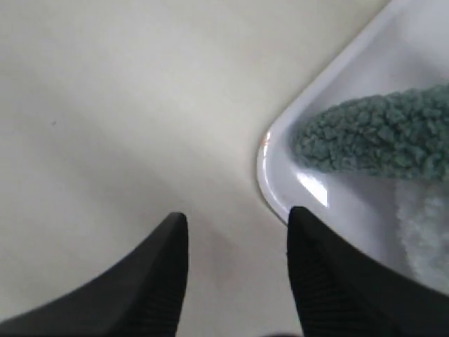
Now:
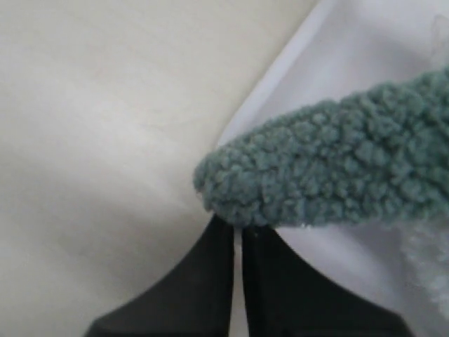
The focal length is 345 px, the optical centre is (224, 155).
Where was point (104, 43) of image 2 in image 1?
[247, 37]
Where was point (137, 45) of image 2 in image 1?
[272, 41]
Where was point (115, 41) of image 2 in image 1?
[256, 36]
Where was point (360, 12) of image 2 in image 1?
out of view
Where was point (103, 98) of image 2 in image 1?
[242, 81]
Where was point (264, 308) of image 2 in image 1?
on the gripper
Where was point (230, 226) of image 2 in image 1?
on the gripper
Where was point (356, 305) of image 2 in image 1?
on the gripper
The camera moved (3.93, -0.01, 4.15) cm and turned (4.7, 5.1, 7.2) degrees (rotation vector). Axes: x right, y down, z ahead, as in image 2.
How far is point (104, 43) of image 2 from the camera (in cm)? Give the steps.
In image 1: (247, 37)
Lens distortion: small
With the camera's turn undone = (247, 37) rotated by (-4.7, -5.1, -7.2) degrees = (203, 68)
Disparity in x = 203 - 104 = 99 px
Pixels from centre = 203 - 224 = -21 px
Depth = (focal length * move right - pixels from centre * move ahead) / disparity = (345 * 3.93 - (-21) * 4.15) / 99 = (1355.85 - (-87.15)) / 99 = 1443 / 99 = 14.6 cm
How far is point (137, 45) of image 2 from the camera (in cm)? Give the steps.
In image 1: (272, 41)
Lens distortion: small
With the camera's turn undone = (272, 41) rotated by (-4.7, -5.1, -7.2) degrees = (228, 69)
Disparity in x = 228 - 137 = 91 px
Pixels from centre = 228 - 224 = 4 px
Depth = (focal length * move right - pixels from centre * move ahead) / disparity = (345 * 3.93 - 4 * 4.15) / 91 = (1355.85 - 16.6) / 91 = 1339.25 / 91 = 14.7 cm
